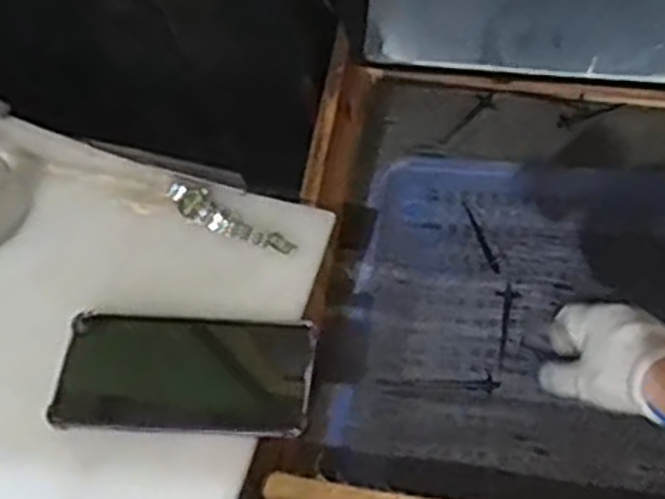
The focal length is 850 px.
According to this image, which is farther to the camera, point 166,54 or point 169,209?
point 166,54

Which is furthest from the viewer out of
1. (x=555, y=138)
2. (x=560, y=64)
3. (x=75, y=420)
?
(x=555, y=138)

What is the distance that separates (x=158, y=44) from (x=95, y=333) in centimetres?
26.3

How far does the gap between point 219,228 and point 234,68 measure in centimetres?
18.0

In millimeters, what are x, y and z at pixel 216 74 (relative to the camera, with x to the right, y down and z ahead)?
(-97, -150, 745)

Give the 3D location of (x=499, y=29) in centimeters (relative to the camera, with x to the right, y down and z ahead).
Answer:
(14.2, -18.9, 70.6)

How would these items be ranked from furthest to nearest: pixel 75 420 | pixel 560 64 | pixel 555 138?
1. pixel 555 138
2. pixel 560 64
3. pixel 75 420

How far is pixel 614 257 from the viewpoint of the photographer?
769 mm

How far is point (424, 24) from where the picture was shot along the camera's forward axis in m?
0.703

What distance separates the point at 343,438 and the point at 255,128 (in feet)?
0.942

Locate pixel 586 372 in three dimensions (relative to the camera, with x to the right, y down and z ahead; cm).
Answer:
(18.8, 9.2, 62.2)

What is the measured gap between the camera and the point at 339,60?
75.8 cm

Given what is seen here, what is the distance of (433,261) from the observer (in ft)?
2.474

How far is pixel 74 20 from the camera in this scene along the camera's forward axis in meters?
0.718

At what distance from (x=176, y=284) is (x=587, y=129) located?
0.411m

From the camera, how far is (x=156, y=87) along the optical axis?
0.770 meters

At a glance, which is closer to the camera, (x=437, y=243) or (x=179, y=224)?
(x=179, y=224)

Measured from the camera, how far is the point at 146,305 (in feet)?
1.987

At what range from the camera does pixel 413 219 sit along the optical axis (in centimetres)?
77.1

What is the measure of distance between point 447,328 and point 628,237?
0.650 ft

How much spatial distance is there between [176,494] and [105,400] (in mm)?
77

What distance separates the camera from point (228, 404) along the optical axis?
60.2 centimetres

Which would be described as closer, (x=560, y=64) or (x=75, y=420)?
(x=75, y=420)
